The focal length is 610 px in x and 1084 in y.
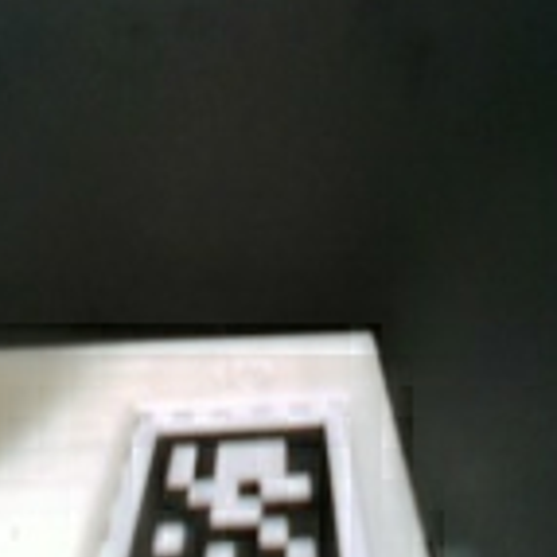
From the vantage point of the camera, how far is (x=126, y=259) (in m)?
0.102

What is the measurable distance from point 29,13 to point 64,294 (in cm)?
2.6

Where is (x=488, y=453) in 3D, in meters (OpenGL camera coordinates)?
(0.037, -0.017, -0.107)

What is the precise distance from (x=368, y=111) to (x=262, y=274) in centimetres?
2.3

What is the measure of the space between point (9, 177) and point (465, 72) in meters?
0.074

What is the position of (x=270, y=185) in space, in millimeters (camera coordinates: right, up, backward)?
(-1, 9, -100)

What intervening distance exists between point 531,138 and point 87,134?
0.235 feet

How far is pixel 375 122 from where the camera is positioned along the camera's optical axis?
99mm

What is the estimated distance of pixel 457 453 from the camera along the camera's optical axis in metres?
0.107

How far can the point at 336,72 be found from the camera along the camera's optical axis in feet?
0.320

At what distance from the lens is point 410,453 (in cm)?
10.7

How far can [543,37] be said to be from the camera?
97mm

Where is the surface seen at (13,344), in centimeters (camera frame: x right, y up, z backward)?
(-4.4, -0.6, -10.4)

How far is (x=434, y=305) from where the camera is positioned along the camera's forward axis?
10.3 cm

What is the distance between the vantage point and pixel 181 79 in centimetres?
9.8

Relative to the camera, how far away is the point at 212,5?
3.78 inches

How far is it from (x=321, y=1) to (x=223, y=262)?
0.029 m
